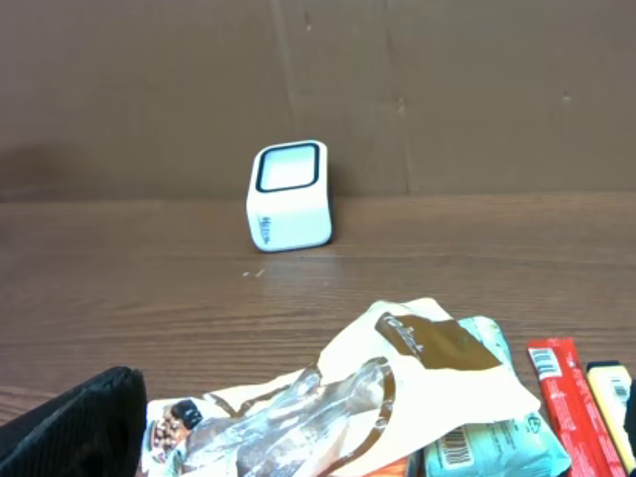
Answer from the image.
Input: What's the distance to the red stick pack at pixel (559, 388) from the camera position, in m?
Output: 0.319 m
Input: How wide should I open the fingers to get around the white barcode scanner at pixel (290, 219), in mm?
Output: 91 mm
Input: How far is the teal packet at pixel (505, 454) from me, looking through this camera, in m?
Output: 0.266 m
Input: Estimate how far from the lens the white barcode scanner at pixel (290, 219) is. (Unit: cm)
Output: 54.6 cm
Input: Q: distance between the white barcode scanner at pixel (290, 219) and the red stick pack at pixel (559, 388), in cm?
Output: 33.1 cm
